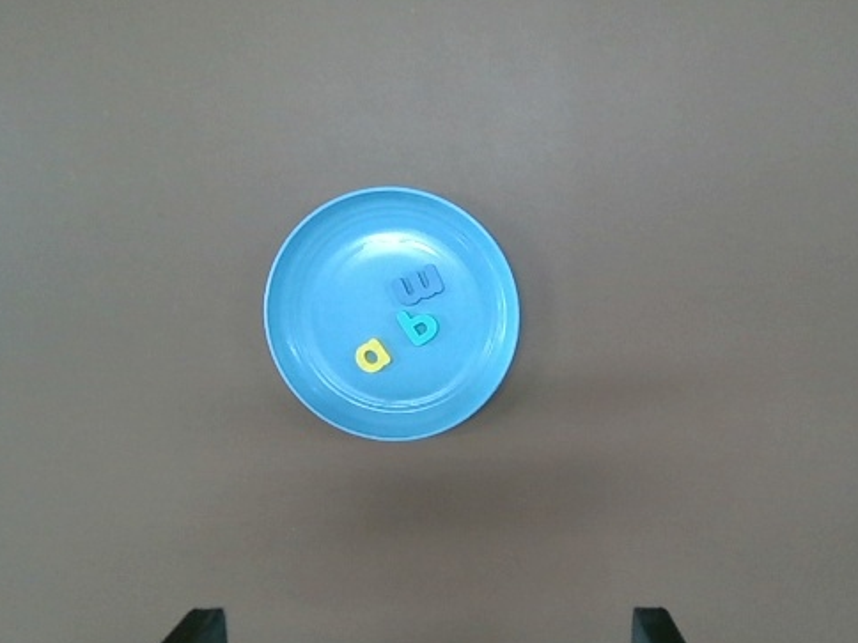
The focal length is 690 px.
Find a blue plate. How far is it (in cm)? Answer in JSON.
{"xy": [392, 319], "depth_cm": 54.9}
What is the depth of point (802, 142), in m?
0.531
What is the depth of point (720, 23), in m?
0.515
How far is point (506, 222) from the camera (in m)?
0.542
